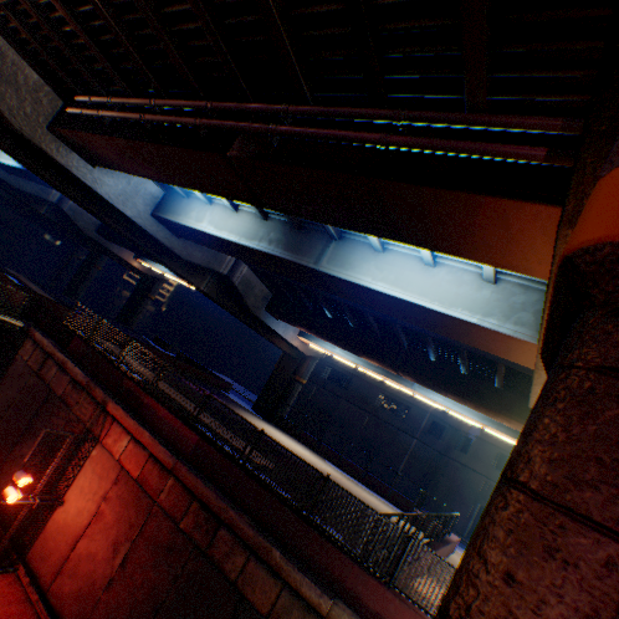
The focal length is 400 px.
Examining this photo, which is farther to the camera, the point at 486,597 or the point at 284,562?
the point at 284,562

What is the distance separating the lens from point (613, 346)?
1.14 m

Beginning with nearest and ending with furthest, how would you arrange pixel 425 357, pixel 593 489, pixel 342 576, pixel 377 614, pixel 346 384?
1. pixel 593 489
2. pixel 377 614
3. pixel 342 576
4. pixel 425 357
5. pixel 346 384

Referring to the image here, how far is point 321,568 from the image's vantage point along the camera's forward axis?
31.2 feet

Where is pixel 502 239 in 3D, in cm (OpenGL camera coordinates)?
(325, 118, -690)

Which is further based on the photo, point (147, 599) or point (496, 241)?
point (147, 599)

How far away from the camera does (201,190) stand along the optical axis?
497 inches

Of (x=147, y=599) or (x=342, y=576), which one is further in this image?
(x=147, y=599)

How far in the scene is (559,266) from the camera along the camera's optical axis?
144 centimetres

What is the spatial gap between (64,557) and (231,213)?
14.0m

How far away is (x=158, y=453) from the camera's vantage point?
12513mm

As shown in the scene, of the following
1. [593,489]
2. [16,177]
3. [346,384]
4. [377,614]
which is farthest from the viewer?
[346,384]

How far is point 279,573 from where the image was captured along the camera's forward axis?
965cm

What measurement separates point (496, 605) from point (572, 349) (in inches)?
29.4

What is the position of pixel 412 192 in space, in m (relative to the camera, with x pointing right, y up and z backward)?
(1.75, 2.01, -7.01)

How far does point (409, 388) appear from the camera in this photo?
27475mm

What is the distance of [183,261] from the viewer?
2366 cm

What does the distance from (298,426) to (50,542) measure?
23.5 meters

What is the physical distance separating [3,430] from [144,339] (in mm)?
28523

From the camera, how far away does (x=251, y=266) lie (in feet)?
85.7

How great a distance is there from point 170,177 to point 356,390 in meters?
36.6

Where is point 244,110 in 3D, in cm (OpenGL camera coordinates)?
(-152, 459, -932)

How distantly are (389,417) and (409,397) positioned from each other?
119 inches
